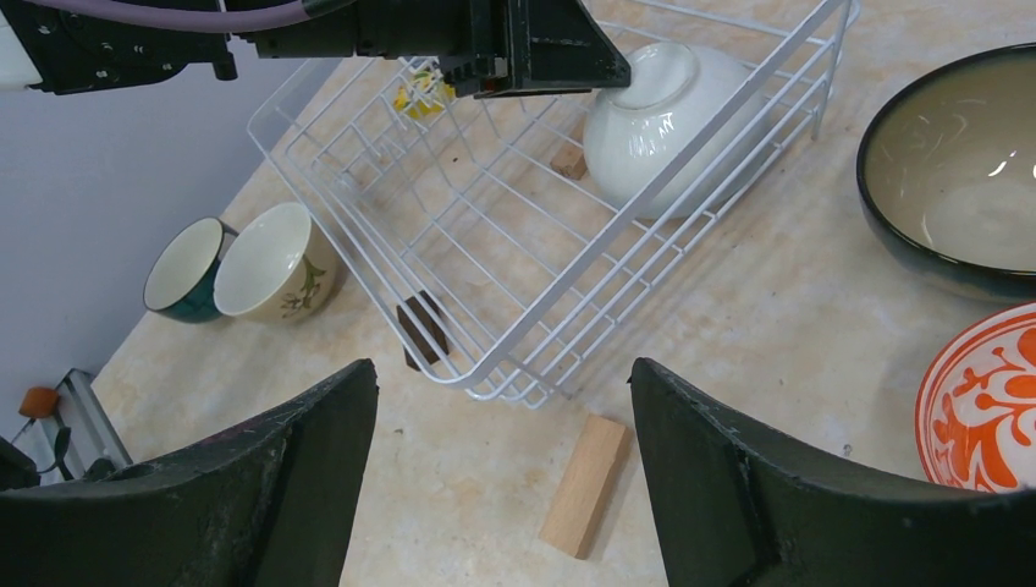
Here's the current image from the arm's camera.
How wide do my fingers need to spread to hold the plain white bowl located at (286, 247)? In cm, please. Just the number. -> 11.3
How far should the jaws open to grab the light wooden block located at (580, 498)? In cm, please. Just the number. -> 2.7
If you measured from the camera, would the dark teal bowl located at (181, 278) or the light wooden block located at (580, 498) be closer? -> light wooden block
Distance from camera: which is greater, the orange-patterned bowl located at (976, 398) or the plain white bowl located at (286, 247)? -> plain white bowl
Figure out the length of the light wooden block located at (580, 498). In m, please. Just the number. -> 0.074
